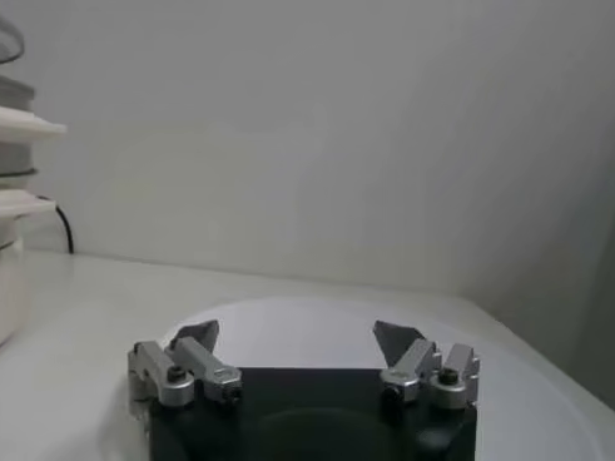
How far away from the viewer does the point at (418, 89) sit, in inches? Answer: Along the camera's viewing axis, the point at (418, 89) is 23.4 in out.
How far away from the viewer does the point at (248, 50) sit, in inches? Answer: Along the camera's viewing axis, the point at (248, 50) is 22.9 in out.
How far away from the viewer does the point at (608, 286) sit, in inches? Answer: Along the camera's viewing axis, the point at (608, 286) is 25.5 in out.
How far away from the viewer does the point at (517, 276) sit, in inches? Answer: Along the camera's viewing axis, the point at (517, 276) is 25.4 in out.
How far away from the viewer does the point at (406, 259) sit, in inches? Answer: Along the camera's viewing axis, the point at (406, 259) is 25.1 in out.
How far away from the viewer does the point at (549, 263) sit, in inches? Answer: Along the camera's viewing axis, the point at (549, 263) is 25.3 in out.
